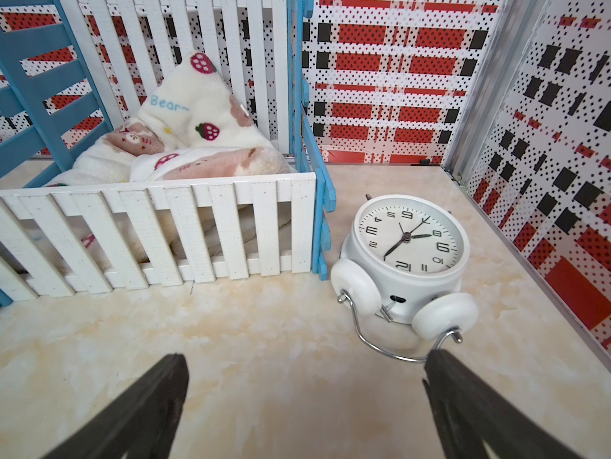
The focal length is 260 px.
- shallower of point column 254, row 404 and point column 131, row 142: point column 254, row 404
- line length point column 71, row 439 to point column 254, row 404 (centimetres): 13.9
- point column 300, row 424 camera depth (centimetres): 17.3
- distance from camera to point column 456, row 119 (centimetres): 45.1
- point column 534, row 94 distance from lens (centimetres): 35.2
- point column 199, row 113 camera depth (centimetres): 36.6
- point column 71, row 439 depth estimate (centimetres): 6.0
